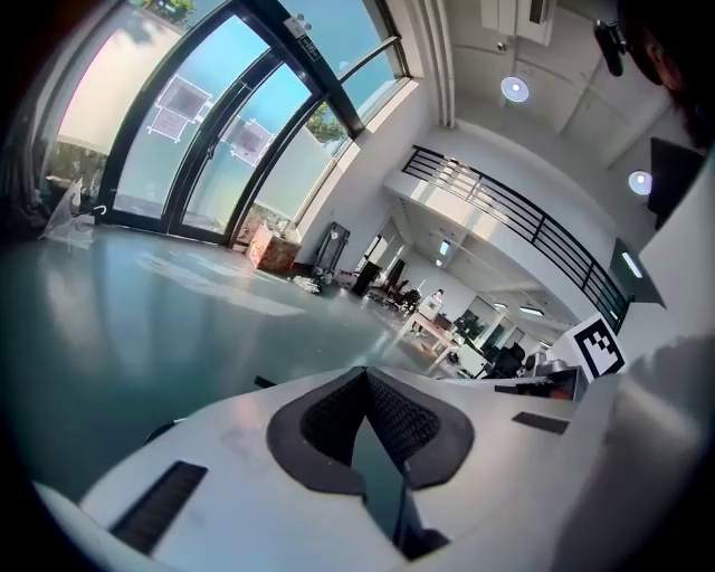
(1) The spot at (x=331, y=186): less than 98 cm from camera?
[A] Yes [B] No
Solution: [B]
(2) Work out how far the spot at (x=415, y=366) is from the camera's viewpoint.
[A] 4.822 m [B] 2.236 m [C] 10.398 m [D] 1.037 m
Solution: [B]
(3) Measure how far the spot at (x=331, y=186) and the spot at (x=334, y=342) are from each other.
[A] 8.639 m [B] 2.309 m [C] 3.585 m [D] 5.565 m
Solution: [B]
